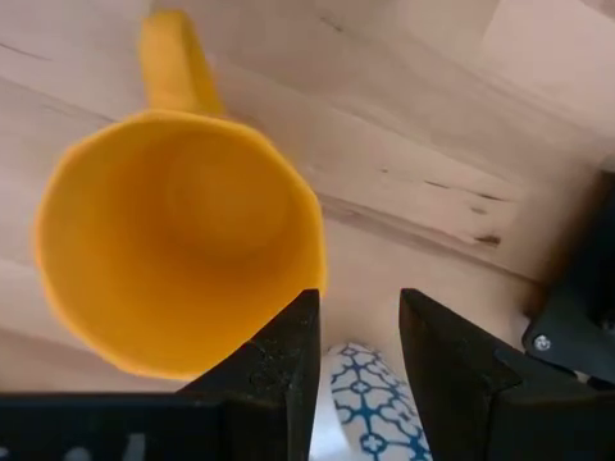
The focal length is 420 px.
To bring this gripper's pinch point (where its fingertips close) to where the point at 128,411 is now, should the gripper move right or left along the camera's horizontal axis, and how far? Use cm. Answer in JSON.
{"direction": "left", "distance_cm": 3.1}

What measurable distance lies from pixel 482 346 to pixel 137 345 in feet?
0.38

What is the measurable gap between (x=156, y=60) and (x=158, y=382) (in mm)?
197

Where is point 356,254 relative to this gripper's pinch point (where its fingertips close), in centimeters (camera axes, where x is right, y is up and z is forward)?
(1.2, 0.6, 12.3)

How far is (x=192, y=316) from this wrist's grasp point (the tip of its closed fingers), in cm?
9.1

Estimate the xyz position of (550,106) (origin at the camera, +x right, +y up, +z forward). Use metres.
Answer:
(0.125, 0.064, 0.210)

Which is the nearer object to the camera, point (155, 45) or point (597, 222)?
point (155, 45)

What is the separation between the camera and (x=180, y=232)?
221mm

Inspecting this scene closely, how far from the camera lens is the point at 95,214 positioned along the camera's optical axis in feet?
0.50

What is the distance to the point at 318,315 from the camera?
9.3 cm

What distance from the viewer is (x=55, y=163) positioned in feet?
0.71

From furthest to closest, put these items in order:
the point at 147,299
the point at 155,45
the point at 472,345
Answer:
the point at 147,299 > the point at 155,45 > the point at 472,345

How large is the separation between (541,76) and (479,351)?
0.19 metres

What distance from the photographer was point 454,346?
0.242ft

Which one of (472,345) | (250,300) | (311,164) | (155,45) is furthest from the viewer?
(311,164)

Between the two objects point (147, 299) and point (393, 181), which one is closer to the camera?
point (147, 299)

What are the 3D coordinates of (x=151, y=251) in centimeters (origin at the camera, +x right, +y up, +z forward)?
(-7.0, -1.0, 19.2)

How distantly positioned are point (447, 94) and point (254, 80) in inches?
3.80

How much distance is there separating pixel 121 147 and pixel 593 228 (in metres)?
0.22

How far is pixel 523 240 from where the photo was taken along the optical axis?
230 mm

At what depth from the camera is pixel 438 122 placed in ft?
0.69

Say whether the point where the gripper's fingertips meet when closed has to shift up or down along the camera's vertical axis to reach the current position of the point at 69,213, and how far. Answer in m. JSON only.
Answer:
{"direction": "up", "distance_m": 0.025}

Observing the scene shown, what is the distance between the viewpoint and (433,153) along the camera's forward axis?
216mm

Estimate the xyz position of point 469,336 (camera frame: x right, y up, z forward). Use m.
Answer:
(0.030, -0.020, 0.077)

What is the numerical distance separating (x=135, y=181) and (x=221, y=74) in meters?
0.07

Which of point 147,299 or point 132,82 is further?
point 132,82

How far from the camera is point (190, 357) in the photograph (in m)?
0.15
